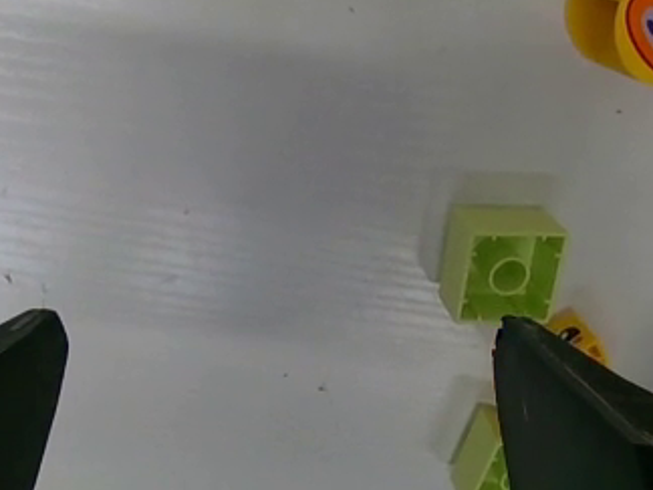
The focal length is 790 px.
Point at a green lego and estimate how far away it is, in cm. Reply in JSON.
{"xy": [502, 257], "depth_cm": 24.0}
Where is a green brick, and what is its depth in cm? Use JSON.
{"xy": [480, 472], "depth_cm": 27.5}
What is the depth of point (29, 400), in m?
0.13
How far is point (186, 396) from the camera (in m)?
0.27
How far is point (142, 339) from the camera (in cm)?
25.9
